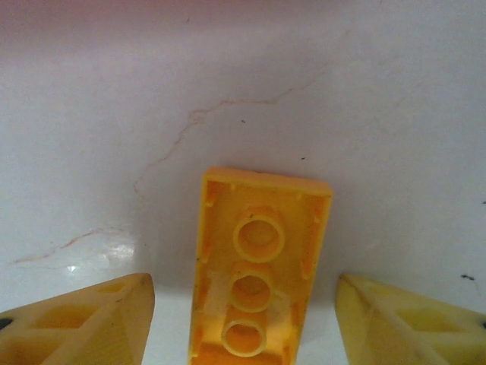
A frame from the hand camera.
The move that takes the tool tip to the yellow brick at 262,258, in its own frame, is 0 cm to the right, 2 cm up and 1 cm back.
